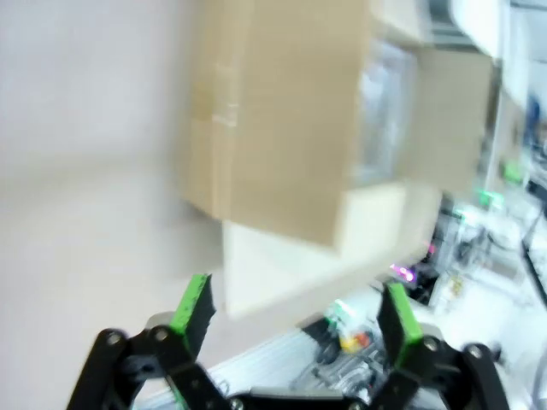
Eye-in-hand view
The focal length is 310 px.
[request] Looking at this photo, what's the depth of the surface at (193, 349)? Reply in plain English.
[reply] From where the picture was taken, the surface at (193, 349) is about 4.1 in away.
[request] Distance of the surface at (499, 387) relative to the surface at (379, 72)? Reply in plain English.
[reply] The surface at (379, 72) and the surface at (499, 387) sit about 20.0 in from each other.
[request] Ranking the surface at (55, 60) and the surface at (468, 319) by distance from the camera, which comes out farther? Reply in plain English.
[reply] Between the surface at (55, 60) and the surface at (468, 319), the more distant from the lens is the surface at (468, 319).
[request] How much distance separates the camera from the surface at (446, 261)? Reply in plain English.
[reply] Along the camera's viewing axis, the surface at (446, 261) is 63.8 in out.
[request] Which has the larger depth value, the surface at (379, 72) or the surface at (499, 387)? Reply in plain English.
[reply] When the surface at (379, 72) and the surface at (499, 387) are compared by camera distance, the farther is the surface at (379, 72).
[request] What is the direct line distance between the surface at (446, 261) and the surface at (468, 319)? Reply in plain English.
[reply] The estimated distance from the surface at (468, 319) to the surface at (446, 261) is 16.8 in.
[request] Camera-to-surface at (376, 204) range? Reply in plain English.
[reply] The distance from the camera to the surface at (376, 204) is 18.2 in.
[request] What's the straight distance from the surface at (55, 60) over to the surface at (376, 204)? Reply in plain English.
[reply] A string stretched from the surface at (55, 60) to the surface at (376, 204) would measure 18.5 in.
